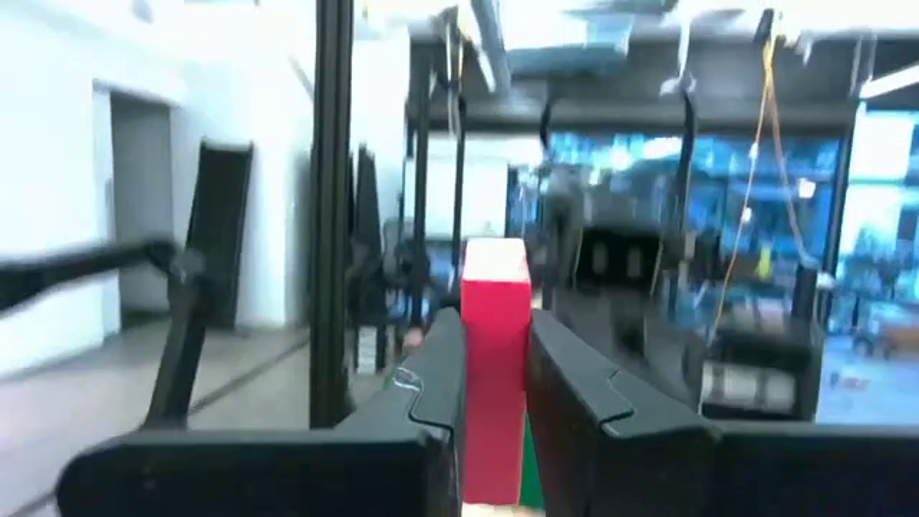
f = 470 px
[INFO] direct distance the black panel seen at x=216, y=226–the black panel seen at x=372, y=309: 2.92 metres
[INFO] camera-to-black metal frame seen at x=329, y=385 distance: 0.59 metres
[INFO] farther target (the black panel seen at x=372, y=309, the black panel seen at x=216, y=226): the black panel seen at x=216, y=226
